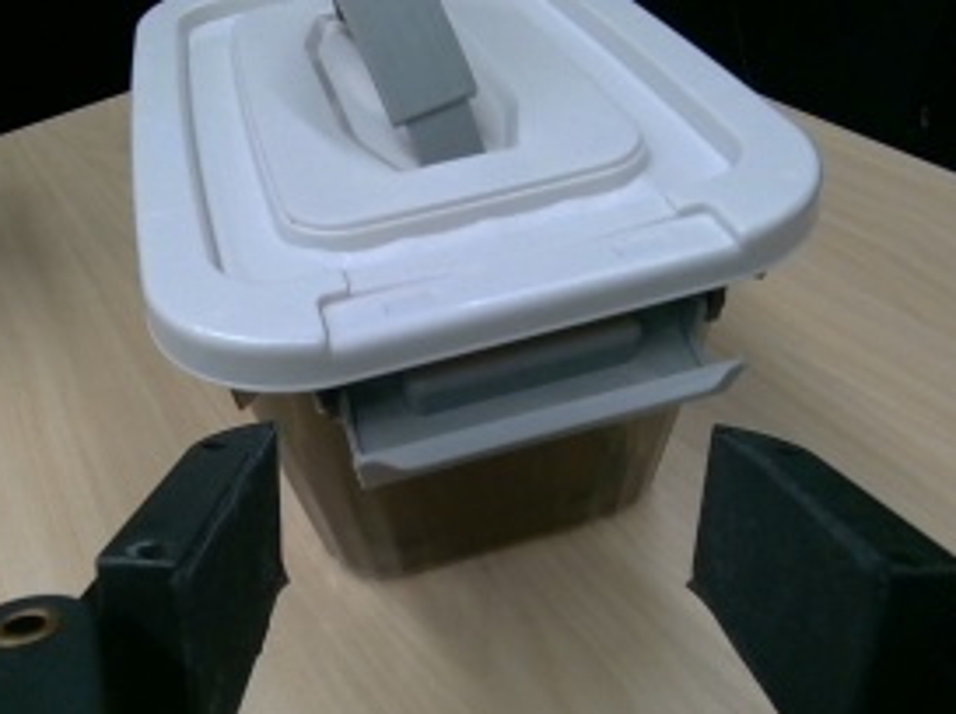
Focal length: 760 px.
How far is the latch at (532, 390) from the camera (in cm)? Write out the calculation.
True size ~ 8.9 cm
Edges: (347, 441), (702, 345)
Size in the image = sqrt((702 - 347)**2 + (441 - 345)**2) = 368 px
Distance = focal length * true size / size in the image = 760 * 8.9 / 368 = 18.4 cm
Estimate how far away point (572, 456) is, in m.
0.237
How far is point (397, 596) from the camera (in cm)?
26.4
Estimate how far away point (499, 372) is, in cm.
17.5
